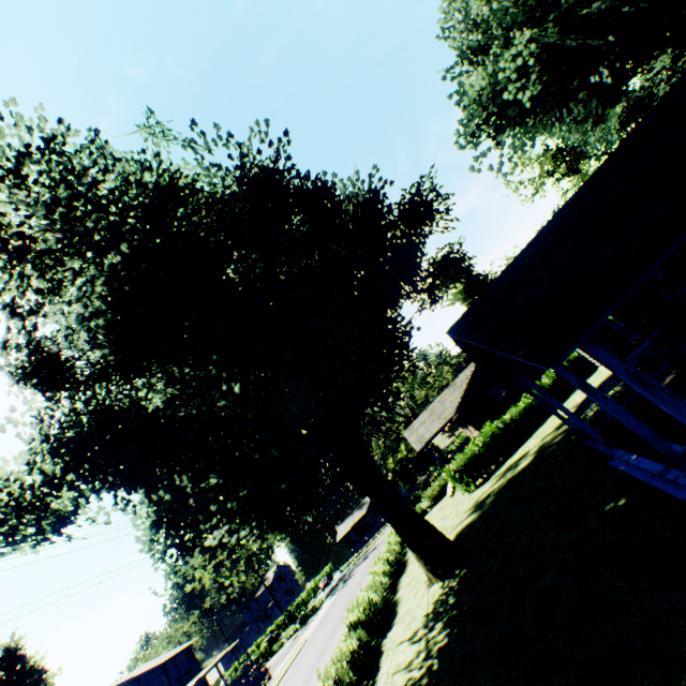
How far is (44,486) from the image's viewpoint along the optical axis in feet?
33.3

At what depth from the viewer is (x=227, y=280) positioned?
13227mm

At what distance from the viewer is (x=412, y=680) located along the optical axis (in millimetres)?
9695

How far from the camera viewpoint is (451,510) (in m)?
24.7

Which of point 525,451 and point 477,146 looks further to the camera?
point 477,146

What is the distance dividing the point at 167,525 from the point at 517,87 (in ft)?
84.1

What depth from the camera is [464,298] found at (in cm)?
4447

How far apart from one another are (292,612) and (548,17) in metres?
80.9

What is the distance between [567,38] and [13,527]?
1016 inches

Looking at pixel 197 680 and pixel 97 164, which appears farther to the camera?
pixel 197 680

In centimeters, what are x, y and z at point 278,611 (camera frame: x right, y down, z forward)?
(-1503, 6223, 7950)

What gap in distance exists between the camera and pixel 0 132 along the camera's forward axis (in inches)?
432

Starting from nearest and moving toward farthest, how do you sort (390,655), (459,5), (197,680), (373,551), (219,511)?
(219,511)
(390,655)
(459,5)
(197,680)
(373,551)

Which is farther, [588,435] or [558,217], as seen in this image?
[588,435]

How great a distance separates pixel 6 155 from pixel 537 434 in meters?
28.4

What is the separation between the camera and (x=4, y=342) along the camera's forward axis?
8.78 m

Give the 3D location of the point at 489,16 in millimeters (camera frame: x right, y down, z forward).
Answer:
(7212, -16087, 16906)

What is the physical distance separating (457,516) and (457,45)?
27.2 metres

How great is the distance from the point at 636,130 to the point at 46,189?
18.2 metres

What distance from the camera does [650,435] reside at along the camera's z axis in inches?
247

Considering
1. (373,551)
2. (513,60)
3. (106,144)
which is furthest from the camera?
(373,551)

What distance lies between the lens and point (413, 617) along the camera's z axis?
1362 cm

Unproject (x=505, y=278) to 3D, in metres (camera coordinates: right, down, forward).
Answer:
(4.36, -1.74, 9.22)
